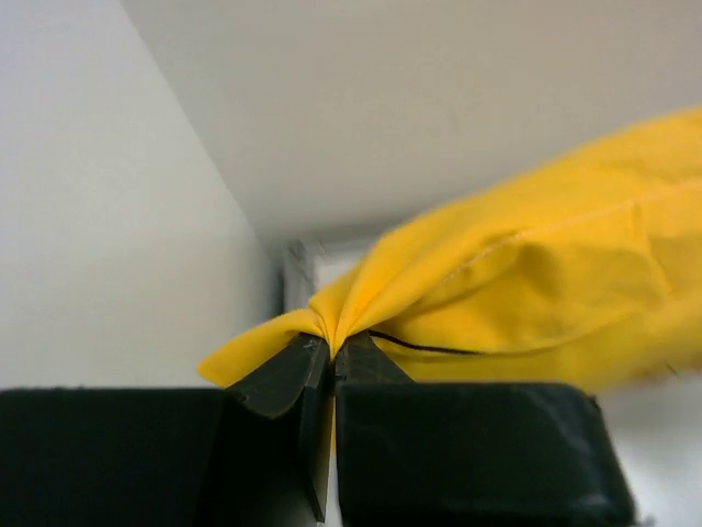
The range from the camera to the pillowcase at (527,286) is 18.0 centimeters.
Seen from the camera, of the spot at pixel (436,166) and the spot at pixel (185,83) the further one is the spot at pixel (436,166).
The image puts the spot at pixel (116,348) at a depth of 37.2 centimeters.
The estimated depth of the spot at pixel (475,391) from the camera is 3.3 centimeters.
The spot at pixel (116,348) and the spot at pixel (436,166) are 52.4 centimeters apart.
